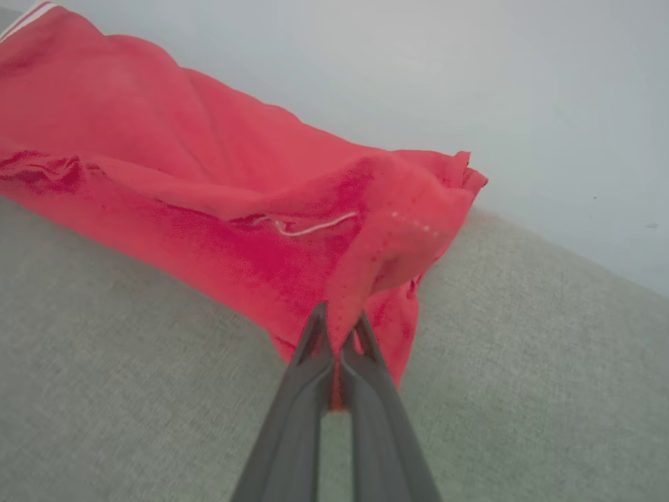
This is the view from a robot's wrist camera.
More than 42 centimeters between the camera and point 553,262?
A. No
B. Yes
A. No
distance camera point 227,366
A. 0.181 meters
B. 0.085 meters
A. 0.181 meters
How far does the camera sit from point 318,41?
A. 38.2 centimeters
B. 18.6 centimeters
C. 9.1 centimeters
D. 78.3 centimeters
A. 38.2 centimeters
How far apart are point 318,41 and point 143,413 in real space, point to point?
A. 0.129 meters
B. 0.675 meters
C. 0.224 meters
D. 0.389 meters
D. 0.389 meters
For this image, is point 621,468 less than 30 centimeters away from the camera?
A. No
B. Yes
B. Yes
